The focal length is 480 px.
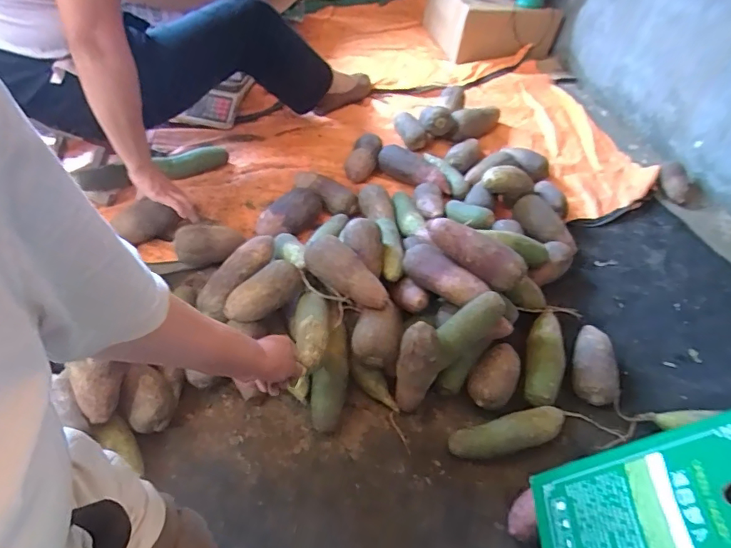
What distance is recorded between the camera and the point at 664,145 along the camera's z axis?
1286mm

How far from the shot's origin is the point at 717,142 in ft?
3.634

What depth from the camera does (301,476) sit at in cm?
71.2

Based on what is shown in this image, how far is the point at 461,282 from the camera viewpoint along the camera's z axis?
2.582ft

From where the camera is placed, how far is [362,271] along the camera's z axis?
0.770 metres

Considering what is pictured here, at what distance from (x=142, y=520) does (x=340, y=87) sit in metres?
1.201

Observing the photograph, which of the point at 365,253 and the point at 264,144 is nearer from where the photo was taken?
the point at 365,253

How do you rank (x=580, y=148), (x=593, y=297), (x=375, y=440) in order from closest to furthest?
(x=375, y=440), (x=593, y=297), (x=580, y=148)

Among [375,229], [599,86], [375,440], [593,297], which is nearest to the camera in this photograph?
[375,440]

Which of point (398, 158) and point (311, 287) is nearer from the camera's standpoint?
point (311, 287)

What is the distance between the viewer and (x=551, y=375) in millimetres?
798

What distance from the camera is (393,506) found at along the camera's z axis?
0.695 m

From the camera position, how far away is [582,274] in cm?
103.3

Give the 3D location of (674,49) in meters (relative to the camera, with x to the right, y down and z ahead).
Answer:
(0.798, -0.583, 1.269)

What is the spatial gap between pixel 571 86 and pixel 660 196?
505 millimetres

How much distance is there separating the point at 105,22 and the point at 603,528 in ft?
2.881

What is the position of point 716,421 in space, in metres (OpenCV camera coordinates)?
(0.308, 0.130, 0.433)

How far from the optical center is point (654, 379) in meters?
0.872

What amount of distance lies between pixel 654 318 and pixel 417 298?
19.51 inches

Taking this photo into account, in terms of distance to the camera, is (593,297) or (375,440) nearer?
(375,440)

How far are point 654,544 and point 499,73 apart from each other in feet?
4.553

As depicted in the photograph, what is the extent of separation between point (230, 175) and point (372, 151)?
34.8cm

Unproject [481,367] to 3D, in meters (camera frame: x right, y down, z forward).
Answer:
(0.191, 0.155, 0.799)
